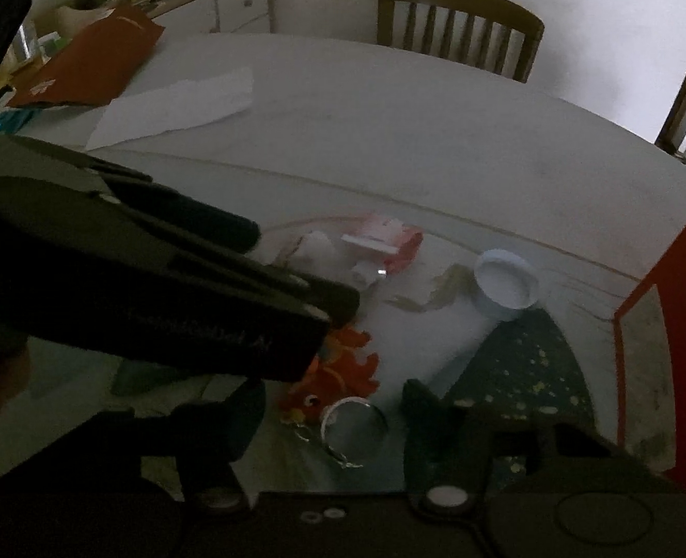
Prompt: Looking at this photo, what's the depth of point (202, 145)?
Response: 0.279 m

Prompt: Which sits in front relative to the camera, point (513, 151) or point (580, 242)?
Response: point (580, 242)

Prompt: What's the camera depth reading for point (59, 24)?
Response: 0.459 m

